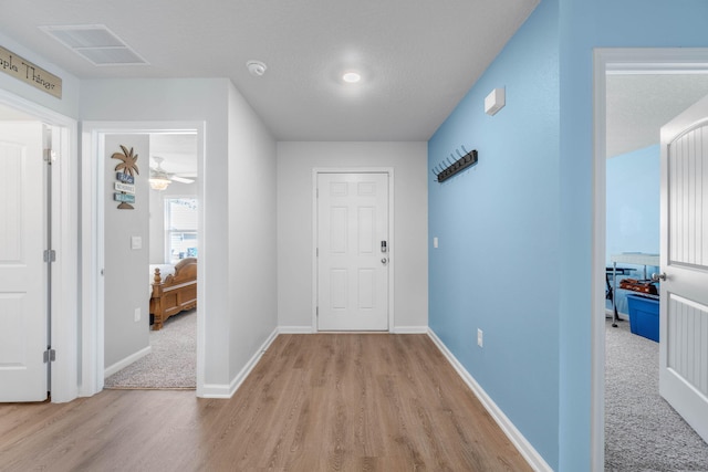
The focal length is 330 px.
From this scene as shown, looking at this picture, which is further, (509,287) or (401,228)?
(401,228)

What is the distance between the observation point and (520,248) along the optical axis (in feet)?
6.31

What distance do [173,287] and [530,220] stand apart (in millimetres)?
4424

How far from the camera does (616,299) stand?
484 centimetres

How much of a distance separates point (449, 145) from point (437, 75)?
92cm

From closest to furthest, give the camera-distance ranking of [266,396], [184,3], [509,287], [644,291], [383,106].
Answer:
[184,3]
[509,287]
[266,396]
[383,106]
[644,291]

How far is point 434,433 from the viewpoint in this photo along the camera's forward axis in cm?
203

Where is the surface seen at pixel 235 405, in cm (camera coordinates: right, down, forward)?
(-86, 123, 238)

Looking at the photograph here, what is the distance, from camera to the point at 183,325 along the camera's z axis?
4379 mm

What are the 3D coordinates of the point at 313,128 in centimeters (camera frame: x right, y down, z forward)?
(-45, -120, 365)

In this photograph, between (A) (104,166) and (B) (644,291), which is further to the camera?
(B) (644,291)

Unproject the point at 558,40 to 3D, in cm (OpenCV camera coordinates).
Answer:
(96, -92, 154)

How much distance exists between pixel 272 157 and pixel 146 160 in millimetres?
1312

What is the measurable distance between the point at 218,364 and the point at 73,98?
7.55 feet

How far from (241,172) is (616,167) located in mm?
5390

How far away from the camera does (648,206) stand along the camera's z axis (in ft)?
14.9

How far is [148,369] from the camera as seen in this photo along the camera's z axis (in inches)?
117

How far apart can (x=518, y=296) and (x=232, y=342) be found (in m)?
2.09

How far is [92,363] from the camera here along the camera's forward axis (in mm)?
2545

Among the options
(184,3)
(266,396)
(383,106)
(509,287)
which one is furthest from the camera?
(383,106)

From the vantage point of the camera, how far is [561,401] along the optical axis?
1.54 metres

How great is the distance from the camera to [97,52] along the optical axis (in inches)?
84.8

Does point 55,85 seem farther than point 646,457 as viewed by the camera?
Yes
